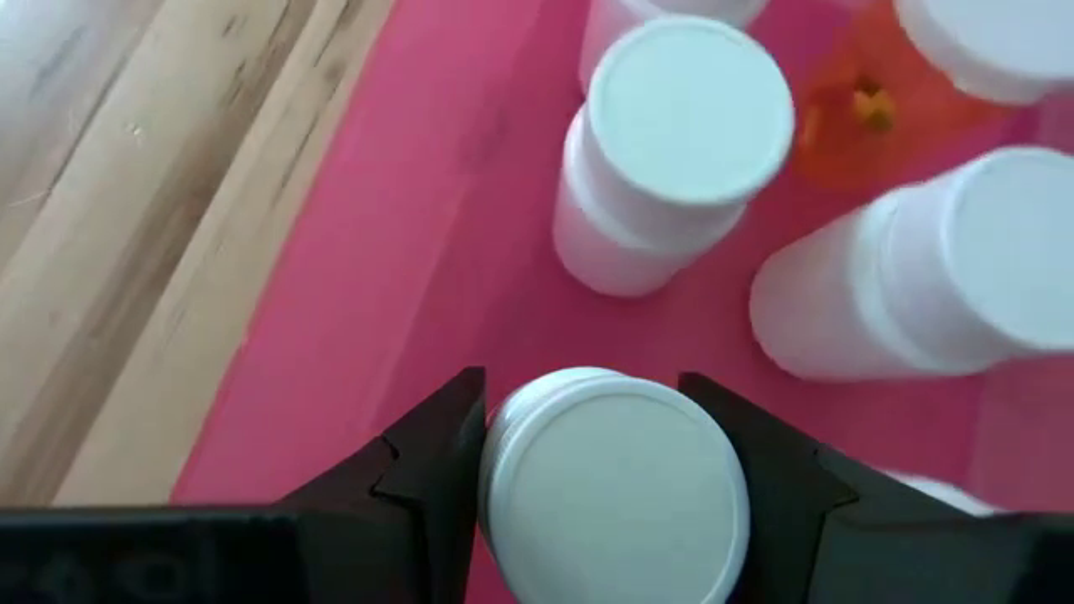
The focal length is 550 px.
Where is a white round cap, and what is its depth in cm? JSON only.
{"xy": [979, 249], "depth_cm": 9.0}
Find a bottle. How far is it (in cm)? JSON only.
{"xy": [923, 291], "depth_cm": 9.6}
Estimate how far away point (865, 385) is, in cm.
16.0
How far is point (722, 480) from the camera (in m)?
0.074
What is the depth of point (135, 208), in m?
0.160
